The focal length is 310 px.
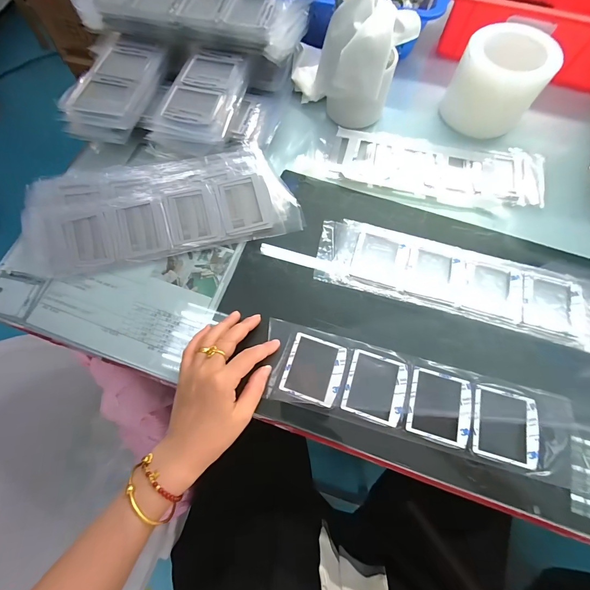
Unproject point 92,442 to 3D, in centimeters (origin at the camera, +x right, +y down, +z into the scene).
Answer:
(-53.4, 38.6, 78.8)

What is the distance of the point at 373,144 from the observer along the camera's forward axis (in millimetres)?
448

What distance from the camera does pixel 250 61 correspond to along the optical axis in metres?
0.431

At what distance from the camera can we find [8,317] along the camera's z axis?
1.165ft

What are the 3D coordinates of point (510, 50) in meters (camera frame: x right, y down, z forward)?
(0.273, -0.314, 0.397)

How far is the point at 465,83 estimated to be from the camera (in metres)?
0.426

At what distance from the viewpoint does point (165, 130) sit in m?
0.390

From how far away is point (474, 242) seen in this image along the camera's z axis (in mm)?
406

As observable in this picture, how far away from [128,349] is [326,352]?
230mm

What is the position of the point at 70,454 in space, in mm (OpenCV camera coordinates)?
(-558, 394, 738)

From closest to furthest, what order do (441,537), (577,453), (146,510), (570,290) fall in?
(146,510) < (577,453) < (570,290) < (441,537)

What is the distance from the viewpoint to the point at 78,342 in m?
0.352

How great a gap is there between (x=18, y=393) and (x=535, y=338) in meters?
0.933

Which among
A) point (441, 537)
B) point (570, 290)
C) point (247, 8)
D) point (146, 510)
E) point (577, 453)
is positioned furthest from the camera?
point (441, 537)

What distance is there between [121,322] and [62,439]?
0.605m

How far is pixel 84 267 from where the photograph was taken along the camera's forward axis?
376 millimetres

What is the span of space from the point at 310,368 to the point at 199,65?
1.472ft

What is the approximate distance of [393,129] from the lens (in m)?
0.497

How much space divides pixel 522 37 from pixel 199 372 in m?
0.559

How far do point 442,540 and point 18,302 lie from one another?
0.658 metres

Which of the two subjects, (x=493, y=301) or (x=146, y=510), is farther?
(x=493, y=301)

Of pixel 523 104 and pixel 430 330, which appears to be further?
pixel 523 104

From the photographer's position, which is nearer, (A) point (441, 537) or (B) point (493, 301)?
(B) point (493, 301)
